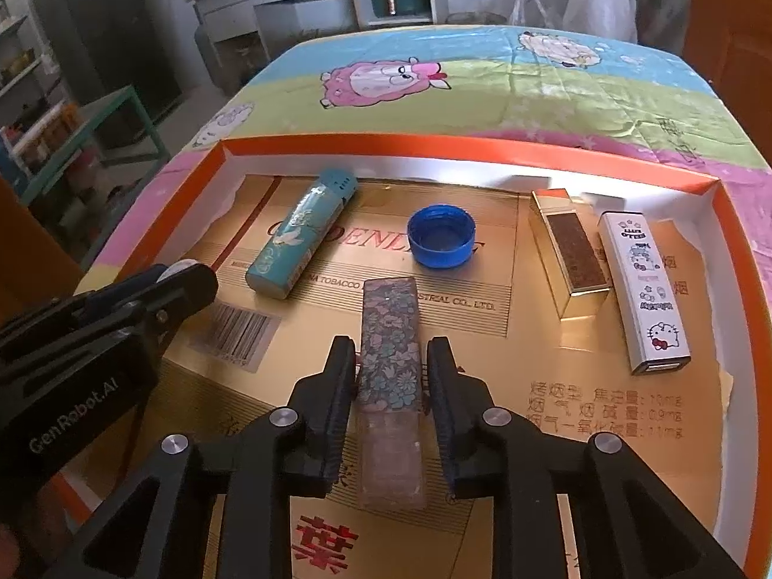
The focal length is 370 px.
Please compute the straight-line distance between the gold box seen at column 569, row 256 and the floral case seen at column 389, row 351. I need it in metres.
roughly 0.079 m
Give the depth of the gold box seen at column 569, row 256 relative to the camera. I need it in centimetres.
roughly 13.2 cm
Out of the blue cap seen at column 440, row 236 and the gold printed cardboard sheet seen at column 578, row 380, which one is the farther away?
the blue cap
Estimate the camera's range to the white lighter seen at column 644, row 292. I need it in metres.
roughly 0.122 m
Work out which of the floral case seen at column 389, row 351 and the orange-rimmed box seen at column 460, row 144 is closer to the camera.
the floral case
